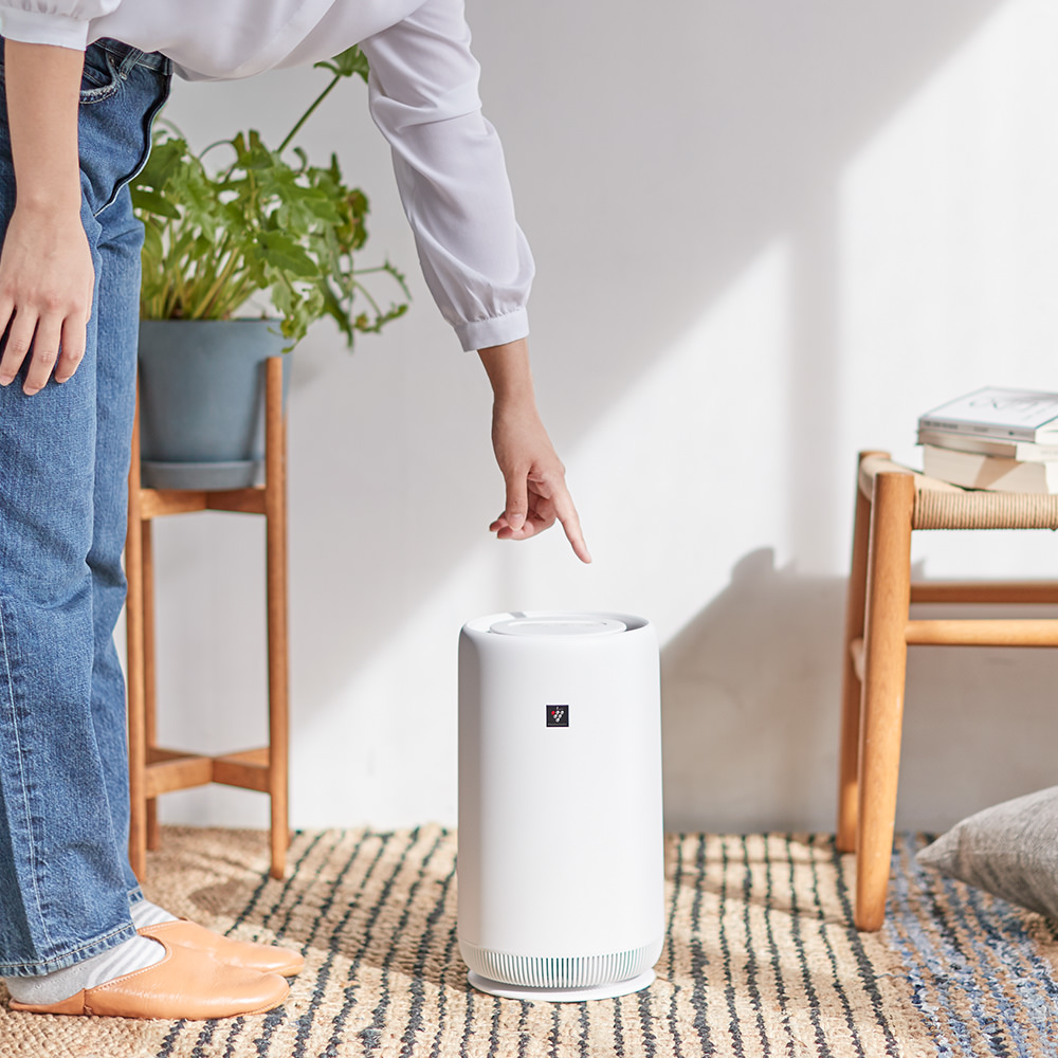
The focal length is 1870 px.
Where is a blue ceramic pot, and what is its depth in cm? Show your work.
Pixel: (203, 400)
Edge pixels: (190, 487), (218, 320)
Size in the image = sqrt((218 - 190)^2 + (487 - 320)^2) = 169 px
Actual size ≈ 17.9 cm
Distance from the camera = focal length * actual size / size in the image = 1870 * 17.9 / 169 = 198.1 cm
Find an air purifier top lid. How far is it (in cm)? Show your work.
Pixel: (559, 625)
Edge pixels: (489, 628), (626, 625)
Size in the image = sqrt((626 - 489)^2 + (628 - 625)^2) = 137 px
Actual size ≈ 12.9 cm
Distance from the camera = focal length * actual size / size in the image = 1870 * 12.9 / 137 = 176.1 cm
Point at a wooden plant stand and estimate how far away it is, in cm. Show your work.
Pixel: (142, 644)
Edge pixels: (142, 877), (273, 357)
Size in the image = sqrt((273 - 142)^2 + (877 - 357)^2) = 536 px
Actual size ≈ 58.3 cm
Distance from the camera = focal length * actual size / size in the image = 1870 * 58.3 / 536 = 203.4 cm
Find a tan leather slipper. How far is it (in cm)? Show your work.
Pixel: (176, 991)
Edge pixels: (11, 1002), (286, 983)
Size in the image = sqrt((286 - 11)^2 + (1002 - 983)^2) = 276 px
Actual size ≈ 24.4 cm
Distance from the camera = focal length * actual size / size in the image = 1870 * 24.4 / 276 = 165.3 cm
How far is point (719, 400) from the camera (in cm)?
217.6
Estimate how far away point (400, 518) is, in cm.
221.0
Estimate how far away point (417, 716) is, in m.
2.238
